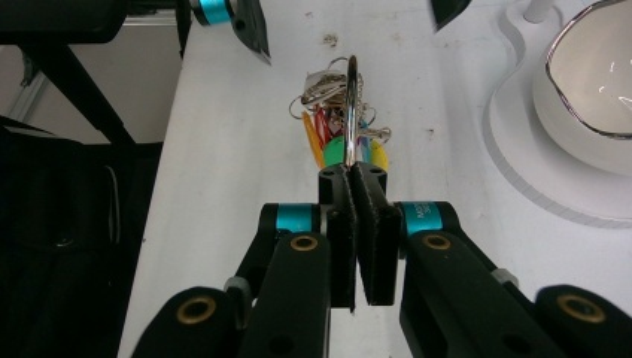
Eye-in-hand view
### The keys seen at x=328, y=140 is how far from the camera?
Its depth is about 0.192 meters.

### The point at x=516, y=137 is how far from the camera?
Its depth is about 0.278 meters.

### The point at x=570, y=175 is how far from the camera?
Its depth is about 0.260 meters.

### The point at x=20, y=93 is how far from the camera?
Its depth is about 1.228 meters.

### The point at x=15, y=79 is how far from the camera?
Its depth is about 1.262 meters.

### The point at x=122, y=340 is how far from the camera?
Its depth is about 0.240 meters.

